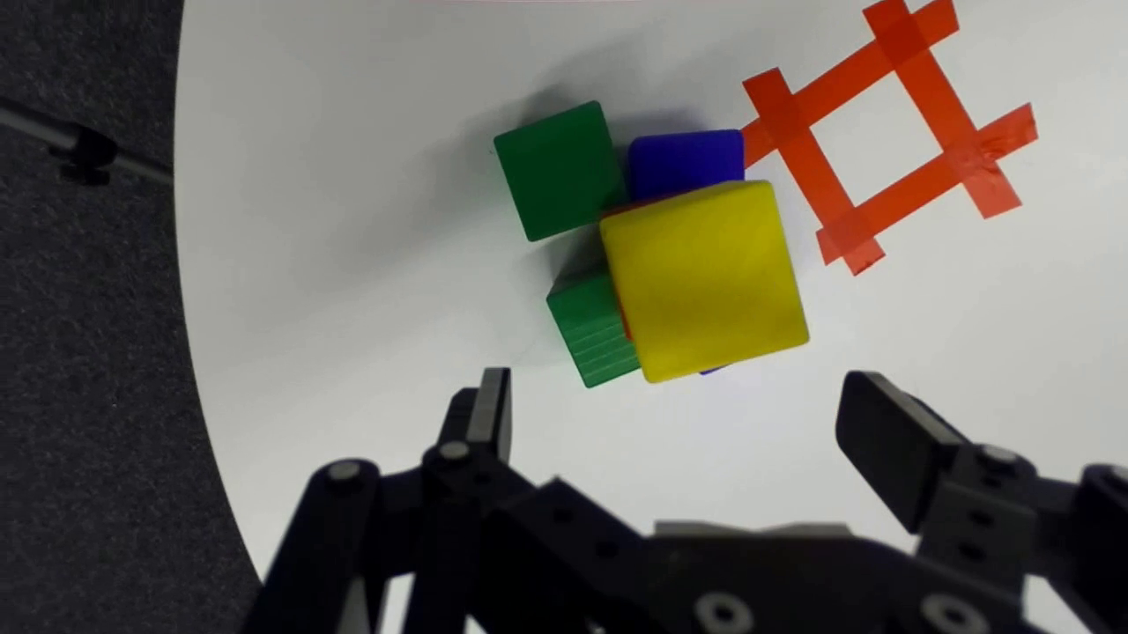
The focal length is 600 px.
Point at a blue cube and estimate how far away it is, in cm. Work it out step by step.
Position in the image: (679, 164)
Edge pixels: (629, 169), (743, 159)
Size in the image = sqrt((743 - 629)**2 + (169 - 159)**2) = 114 px
Actual size ~ 4.9 cm
Distance from the camera = focal length * actual size / size in the image = 600 * 4.9 / 114 = 25.8 cm
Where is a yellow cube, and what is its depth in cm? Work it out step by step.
Position in the image: (699, 261)
Edge pixels: (621, 302), (789, 256)
Size in the image = sqrt((789 - 621)**2 + (302 - 256)**2) = 174 px
Actual size ~ 4.9 cm
Distance from the camera = focal length * actual size / size in the image = 600 * 4.9 / 174 = 16.9 cm
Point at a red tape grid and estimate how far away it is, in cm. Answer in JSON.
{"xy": [906, 32], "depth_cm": 29.1}
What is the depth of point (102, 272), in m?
1.125
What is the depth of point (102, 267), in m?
1.123
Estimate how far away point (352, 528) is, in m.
0.093
